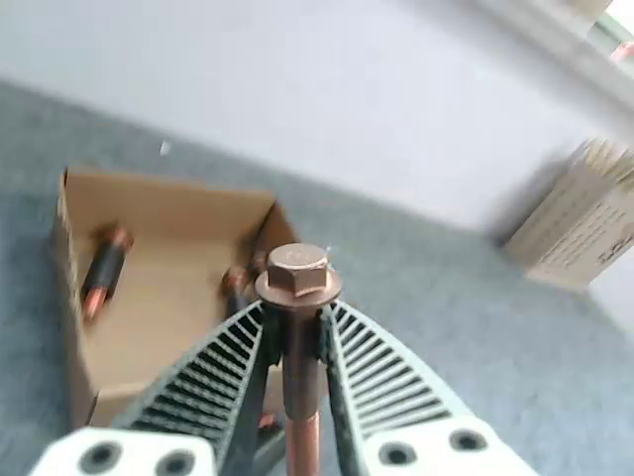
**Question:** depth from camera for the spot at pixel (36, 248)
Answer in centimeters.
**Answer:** It's roughly 27.4 centimeters from the lens.

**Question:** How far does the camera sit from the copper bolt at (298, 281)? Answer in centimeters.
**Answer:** 11.0 centimeters from the camera.

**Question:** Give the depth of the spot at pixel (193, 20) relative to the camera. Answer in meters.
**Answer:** 0.385 meters.

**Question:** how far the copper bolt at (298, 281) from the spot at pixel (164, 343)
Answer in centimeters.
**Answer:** I'd say 18.5 centimeters.

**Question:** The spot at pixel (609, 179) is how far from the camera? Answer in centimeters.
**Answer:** The camera is 52.7 centimeters from the spot at pixel (609, 179).

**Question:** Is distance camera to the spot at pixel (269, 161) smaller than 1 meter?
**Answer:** yes

